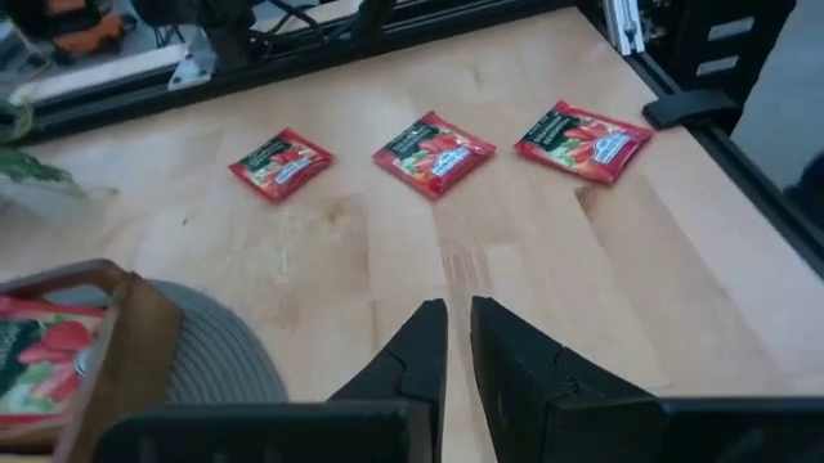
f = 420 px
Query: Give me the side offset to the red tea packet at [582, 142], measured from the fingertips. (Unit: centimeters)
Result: 10.6 centimeters right.
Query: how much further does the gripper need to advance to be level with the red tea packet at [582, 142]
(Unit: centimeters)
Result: 20.0 centimeters forward.
